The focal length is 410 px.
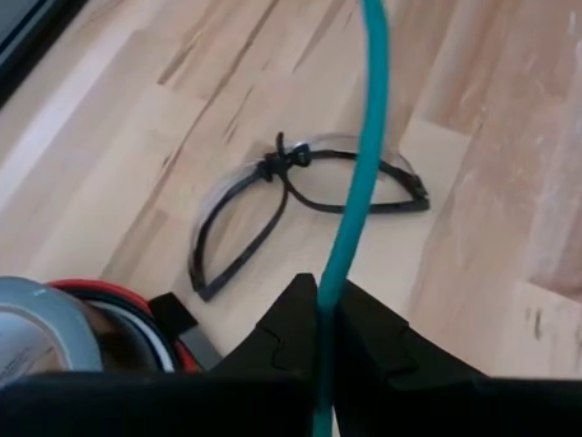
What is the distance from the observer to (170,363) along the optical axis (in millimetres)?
208

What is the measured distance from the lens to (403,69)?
28.9cm

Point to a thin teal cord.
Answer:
[359,180]

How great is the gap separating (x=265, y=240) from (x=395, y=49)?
0.551ft

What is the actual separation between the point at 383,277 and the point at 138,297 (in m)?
0.137

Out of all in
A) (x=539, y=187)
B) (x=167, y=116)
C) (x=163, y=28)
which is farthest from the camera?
(x=163, y=28)

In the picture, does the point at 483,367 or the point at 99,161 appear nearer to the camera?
the point at 483,367

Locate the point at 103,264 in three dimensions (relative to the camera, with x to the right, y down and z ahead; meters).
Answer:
(-0.114, 0.028, 0.243)

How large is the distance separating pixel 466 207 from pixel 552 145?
0.232 ft

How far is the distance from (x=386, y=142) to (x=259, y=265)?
0.114 m

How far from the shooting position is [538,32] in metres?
0.297

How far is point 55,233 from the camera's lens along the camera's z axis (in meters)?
0.251

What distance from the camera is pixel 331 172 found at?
26.2 cm

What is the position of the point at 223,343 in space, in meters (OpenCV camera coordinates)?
(-0.037, 0.069, 0.224)

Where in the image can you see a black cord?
[273, 166]

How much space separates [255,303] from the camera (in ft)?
0.761

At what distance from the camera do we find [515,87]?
0.921ft

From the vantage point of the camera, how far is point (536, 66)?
0.939 ft

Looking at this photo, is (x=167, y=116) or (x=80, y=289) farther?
(x=167, y=116)
